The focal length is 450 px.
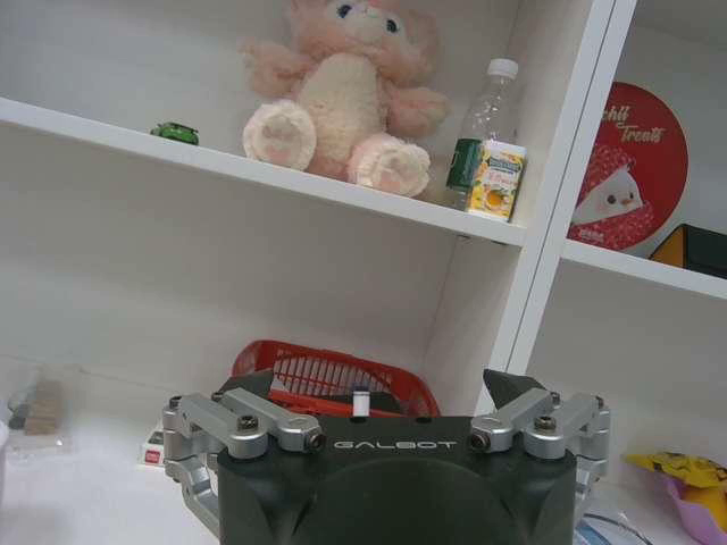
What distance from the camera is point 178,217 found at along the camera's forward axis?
63.7 cm

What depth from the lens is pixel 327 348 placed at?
673mm

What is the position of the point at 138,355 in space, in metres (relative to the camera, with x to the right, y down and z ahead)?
(-0.331, 0.119, 0.664)

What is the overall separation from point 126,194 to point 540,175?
54.6 centimetres

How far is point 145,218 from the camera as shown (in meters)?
0.636

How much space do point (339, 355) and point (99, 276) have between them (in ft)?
1.213

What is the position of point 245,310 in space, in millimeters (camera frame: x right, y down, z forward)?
(-167, 50, 660)

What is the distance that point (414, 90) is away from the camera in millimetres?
533

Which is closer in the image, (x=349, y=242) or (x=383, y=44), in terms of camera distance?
(x=383, y=44)

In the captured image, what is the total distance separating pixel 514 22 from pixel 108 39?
21.98 inches

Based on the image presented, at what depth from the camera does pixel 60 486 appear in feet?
1.418

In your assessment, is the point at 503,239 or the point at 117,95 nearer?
the point at 503,239

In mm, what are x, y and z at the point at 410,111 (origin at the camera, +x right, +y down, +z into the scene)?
(62, -196, 525)

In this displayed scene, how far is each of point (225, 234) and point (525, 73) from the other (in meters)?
0.446

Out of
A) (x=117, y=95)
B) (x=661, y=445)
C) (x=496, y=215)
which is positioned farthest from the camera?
(x=661, y=445)

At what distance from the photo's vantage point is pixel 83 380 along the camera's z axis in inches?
25.10

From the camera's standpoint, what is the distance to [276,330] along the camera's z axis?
2.184 ft

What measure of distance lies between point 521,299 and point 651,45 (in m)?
0.478

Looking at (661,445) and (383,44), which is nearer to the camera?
(383,44)

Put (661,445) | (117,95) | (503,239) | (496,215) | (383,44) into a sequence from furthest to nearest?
1. (661,445)
2. (117,95)
3. (383,44)
4. (496,215)
5. (503,239)

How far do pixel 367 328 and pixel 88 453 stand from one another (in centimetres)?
38.1

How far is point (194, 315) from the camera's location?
65.8 centimetres

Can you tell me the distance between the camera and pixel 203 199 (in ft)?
2.082
